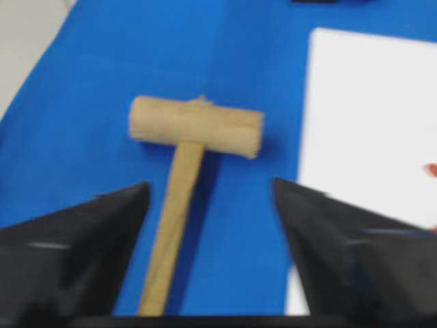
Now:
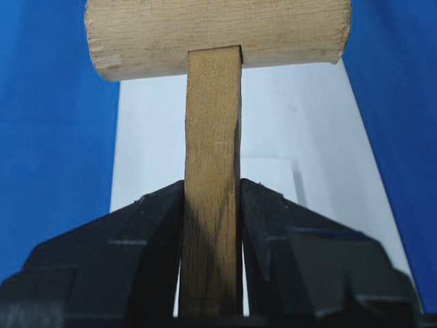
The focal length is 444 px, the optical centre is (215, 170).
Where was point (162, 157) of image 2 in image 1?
[347, 106]
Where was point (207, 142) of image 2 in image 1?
moved
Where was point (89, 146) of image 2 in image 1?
[286, 89]
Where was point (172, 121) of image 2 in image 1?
[357, 79]
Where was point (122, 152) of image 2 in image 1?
[313, 97]
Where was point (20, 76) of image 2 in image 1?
[232, 30]
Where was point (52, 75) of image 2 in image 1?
[258, 32]
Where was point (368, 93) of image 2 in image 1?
out of view
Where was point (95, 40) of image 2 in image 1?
moved
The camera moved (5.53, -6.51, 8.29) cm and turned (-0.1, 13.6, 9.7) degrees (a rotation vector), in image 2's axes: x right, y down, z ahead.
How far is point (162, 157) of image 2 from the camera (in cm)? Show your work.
In image 1: (347, 106)
Lens distortion: small
With the camera's turn undone = (347, 106) rotated by (0.1, -13.6, -9.7) degrees = (226, 96)
Parallax in x = 226 - 162 = 64 px
Pixels from centre = 226 - 215 = 11 px
Depth = (focal length * move right - pixels from centre * move ahead) / parallax = (444 * 5.53 - 11 * 8.29) / 64 = (2455.32 - 91.19) / 64 = 2364.13 / 64 = 36.9 cm
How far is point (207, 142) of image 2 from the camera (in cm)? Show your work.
In image 1: it moved, so can't triangulate
Depth by eye ≈ 13.7 cm
